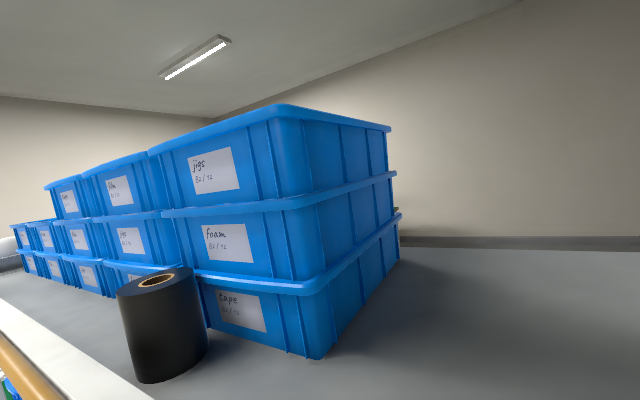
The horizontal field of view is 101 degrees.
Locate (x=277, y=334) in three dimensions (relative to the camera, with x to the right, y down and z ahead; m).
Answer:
(-0.042, 0.132, 0.260)

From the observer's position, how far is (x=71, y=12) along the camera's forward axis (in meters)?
2.154

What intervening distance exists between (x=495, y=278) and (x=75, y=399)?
42.2cm

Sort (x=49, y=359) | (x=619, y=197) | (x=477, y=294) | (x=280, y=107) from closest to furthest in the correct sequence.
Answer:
(x=280, y=107) → (x=49, y=359) → (x=477, y=294) → (x=619, y=197)

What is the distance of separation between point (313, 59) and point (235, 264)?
404.8cm

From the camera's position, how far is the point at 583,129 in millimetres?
2956

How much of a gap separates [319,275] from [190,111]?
5.991 metres

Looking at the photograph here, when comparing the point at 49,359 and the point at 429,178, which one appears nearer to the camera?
the point at 49,359

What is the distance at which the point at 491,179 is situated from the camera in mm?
3486

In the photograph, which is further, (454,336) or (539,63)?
(539,63)

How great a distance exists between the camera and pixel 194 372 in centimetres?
25.0

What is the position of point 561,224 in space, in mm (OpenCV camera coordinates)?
(2921, 296, 3194)

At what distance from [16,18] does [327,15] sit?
2637 millimetres

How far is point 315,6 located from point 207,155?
9.650 feet

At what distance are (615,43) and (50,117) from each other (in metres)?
6.992

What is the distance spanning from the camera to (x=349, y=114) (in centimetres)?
435.7

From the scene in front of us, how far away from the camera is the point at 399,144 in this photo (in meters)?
4.022

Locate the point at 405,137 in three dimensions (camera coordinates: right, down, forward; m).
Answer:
(1.282, -0.937, 3.960)

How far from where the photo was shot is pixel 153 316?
0.238 metres

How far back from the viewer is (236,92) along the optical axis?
4.619 metres

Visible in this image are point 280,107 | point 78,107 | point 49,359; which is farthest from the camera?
point 78,107

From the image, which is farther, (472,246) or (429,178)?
(429,178)

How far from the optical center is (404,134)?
3960 millimetres
